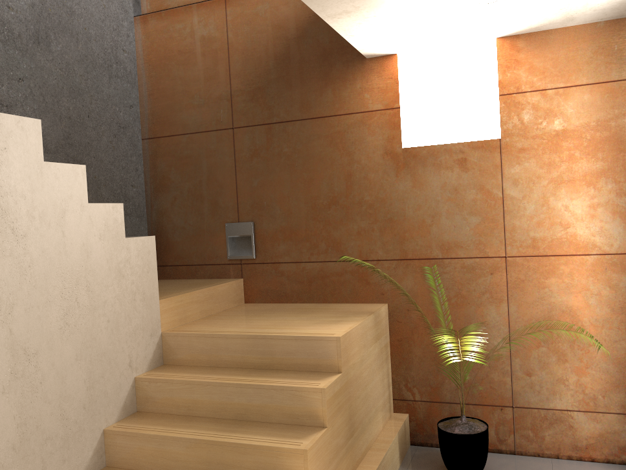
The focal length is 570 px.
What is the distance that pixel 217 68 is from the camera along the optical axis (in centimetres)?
411

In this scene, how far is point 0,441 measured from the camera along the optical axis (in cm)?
222

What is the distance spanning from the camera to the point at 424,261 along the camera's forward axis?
3659 millimetres

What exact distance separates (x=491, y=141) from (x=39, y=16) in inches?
113

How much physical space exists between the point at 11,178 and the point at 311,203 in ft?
6.58

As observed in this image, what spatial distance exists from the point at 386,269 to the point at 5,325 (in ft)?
7.42

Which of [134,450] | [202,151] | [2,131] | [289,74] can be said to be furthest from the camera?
[202,151]

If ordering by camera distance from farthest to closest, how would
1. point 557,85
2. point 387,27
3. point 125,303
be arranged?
point 557,85 > point 387,27 > point 125,303

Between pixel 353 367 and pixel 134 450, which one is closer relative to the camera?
pixel 134 450

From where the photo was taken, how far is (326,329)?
3037mm

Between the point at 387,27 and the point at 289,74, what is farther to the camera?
the point at 289,74

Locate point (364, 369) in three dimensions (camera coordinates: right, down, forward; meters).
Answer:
(0.29, 0.75, 3.20)

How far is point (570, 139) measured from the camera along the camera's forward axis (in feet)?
10.9

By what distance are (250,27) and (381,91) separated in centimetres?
107

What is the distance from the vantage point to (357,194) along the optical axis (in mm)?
3793

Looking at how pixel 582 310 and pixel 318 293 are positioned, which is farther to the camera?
pixel 318 293

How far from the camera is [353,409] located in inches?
117

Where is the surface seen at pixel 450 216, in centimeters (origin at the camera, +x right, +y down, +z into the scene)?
(86, -12, 359)

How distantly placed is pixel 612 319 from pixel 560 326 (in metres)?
0.27

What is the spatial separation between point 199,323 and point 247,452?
1090mm

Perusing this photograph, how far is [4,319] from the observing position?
7.40ft

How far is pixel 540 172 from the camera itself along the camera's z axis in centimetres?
339

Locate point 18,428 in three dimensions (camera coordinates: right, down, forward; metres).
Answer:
(-1.18, 0.78, 2.30)
